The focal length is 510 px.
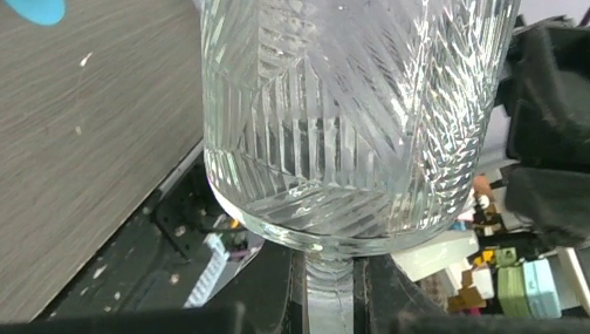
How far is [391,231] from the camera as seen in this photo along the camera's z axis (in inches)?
4.03

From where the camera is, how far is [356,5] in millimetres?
82

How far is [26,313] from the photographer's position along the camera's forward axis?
0.41 metres

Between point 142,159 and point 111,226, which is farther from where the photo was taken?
point 142,159

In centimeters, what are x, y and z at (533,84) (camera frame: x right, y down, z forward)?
(9.1, -3.1, 18.5)

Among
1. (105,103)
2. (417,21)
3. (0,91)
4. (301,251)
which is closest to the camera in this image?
(417,21)

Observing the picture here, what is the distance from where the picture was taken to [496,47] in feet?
0.31

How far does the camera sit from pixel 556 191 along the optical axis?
7.56 inches

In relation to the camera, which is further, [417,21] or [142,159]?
[142,159]

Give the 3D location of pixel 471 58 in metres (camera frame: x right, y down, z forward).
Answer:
(0.033, -0.020, 0.091)

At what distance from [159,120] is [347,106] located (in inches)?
22.52

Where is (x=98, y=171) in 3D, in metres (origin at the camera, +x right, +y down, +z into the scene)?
(-0.193, 0.005, 0.525)

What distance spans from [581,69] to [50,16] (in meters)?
0.51

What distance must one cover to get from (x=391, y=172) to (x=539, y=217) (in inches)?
4.30

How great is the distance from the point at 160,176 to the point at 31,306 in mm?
215

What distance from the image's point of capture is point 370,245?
10.3 centimetres

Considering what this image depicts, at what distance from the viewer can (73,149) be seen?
1.663 ft

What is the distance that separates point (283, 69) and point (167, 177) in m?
0.54

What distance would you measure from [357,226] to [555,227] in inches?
4.11

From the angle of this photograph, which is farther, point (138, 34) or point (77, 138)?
point (138, 34)

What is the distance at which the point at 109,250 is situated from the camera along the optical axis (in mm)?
502

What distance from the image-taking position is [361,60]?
3.37 inches

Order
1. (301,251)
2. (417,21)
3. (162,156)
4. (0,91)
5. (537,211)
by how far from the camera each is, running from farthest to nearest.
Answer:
(162,156)
(0,91)
(537,211)
(301,251)
(417,21)
